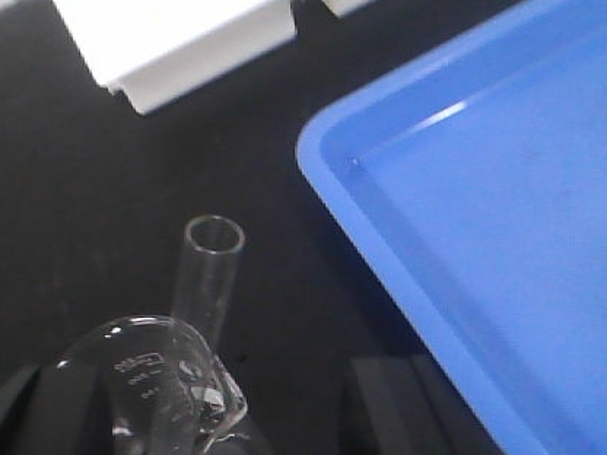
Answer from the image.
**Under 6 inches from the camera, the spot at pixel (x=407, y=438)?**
yes

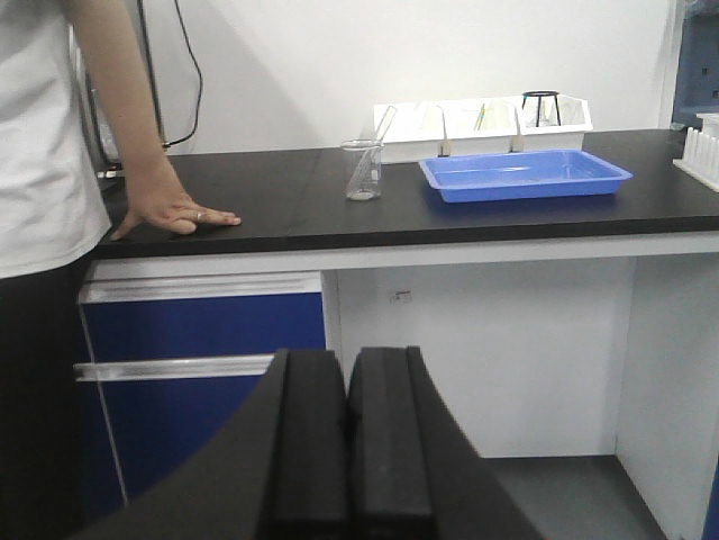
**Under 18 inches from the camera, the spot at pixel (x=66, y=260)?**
no

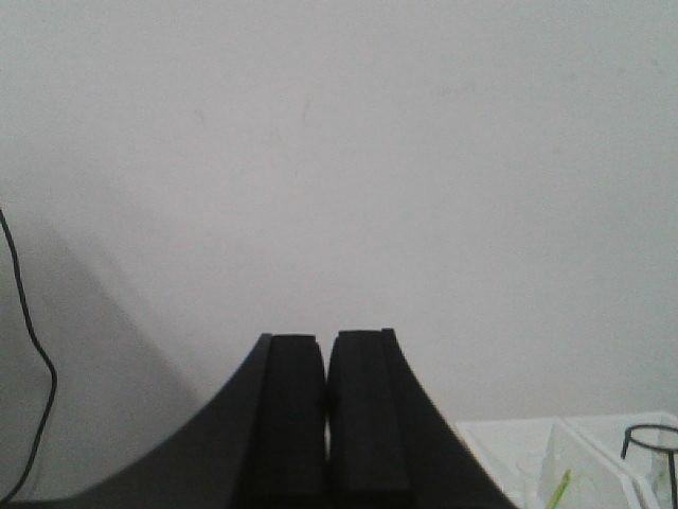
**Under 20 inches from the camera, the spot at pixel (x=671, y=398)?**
no

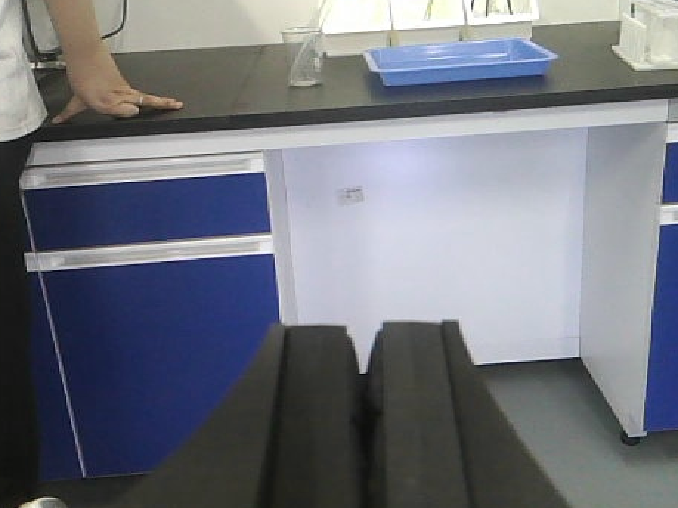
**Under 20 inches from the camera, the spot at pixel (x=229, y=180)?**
no

